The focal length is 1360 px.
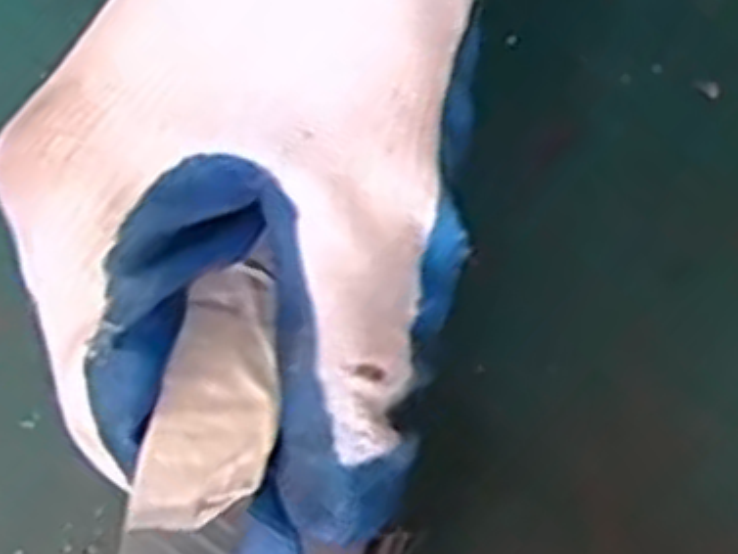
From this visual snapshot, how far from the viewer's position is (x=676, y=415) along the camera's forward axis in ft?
0.892

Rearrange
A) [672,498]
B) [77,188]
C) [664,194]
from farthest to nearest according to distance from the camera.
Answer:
[664,194] → [672,498] → [77,188]

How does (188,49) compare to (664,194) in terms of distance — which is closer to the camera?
(188,49)

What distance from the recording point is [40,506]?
27.0 cm

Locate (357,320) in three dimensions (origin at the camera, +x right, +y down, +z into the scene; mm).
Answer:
(-2, 7, 213)

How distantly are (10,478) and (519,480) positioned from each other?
101 mm

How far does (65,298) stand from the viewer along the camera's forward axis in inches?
8.45

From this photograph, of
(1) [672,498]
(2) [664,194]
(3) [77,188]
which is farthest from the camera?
(2) [664,194]

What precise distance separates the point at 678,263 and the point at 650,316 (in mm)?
14

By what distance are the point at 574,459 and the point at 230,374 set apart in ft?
0.259

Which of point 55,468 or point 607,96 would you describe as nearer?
point 55,468

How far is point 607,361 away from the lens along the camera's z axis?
10.90 inches

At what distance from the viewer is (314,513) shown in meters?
0.222

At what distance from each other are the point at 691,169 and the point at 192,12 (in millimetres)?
129

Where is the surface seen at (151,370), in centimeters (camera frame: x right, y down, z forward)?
(-3.5, 1.5, 22.1)

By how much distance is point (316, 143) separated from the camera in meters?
0.210

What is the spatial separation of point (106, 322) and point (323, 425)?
38 mm

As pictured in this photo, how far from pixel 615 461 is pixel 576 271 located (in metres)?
0.042

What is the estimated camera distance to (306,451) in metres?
0.218

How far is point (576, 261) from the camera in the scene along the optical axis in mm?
285

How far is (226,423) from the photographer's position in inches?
8.69

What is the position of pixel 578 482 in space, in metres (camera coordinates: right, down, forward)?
(0.042, 0.041, 0.267)

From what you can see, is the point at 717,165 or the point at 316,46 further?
the point at 717,165
